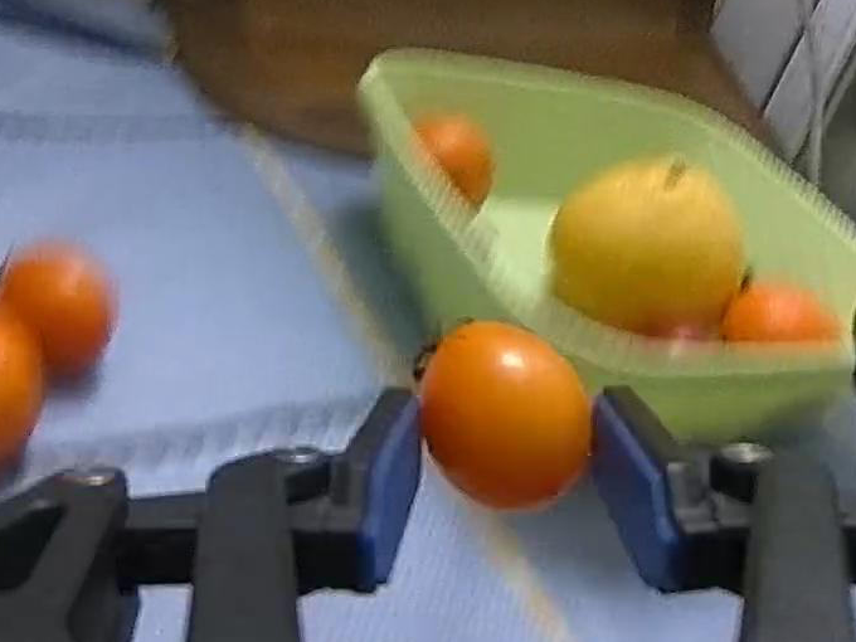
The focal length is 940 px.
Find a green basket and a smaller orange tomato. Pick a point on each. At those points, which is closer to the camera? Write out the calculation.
Green basket: pixel (557, 131), depth ≈ 39.3 cm
Smaller orange tomato: pixel (451, 137), depth ≈ 33.5 cm
Compare the depths: 33.5 < 39.3
Closer: smaller orange tomato
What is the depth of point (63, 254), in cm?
22.1
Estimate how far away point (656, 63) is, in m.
0.601
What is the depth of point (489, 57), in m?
0.527
